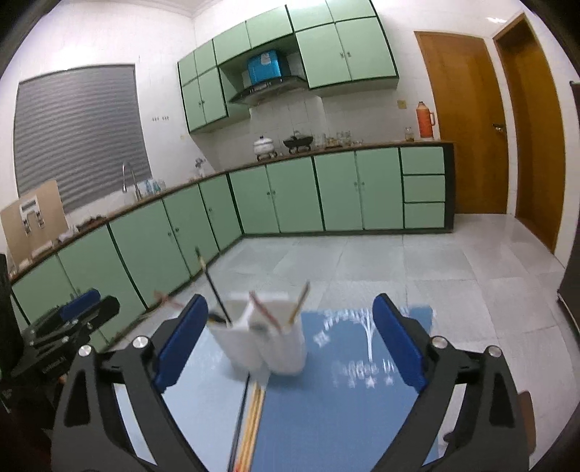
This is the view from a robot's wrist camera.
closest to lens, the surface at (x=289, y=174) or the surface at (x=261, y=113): surface at (x=289, y=174)
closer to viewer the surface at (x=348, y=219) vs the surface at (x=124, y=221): surface at (x=124, y=221)
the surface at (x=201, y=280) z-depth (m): 1.75
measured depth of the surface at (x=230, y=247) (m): 2.29
